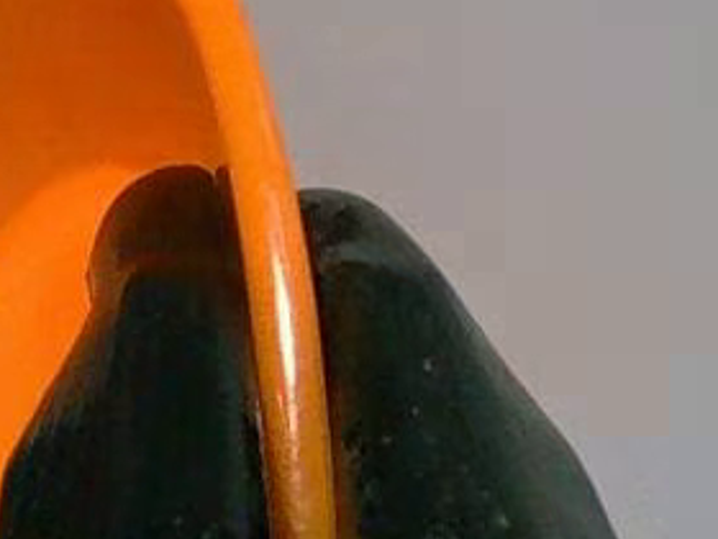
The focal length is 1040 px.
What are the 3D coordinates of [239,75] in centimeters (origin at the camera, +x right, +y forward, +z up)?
(-0.8, 7.1, 1.3)

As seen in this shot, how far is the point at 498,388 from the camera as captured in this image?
2.65 inches

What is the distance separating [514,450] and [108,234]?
0.033 m

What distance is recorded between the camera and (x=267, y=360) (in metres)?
0.064

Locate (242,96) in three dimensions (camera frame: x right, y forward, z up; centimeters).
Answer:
(-0.8, 7.0, 1.2)

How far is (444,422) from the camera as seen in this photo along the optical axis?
0.207 feet

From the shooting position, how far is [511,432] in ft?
0.212

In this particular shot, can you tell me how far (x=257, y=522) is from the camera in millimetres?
59

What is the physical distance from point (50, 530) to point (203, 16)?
0.036 m

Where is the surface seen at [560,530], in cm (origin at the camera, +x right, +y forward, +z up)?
(1.0, 6.1, -1.4)

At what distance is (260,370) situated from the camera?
64 millimetres

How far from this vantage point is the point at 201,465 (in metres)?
0.058

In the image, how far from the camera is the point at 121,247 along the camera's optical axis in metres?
0.074

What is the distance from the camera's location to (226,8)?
0.072 metres
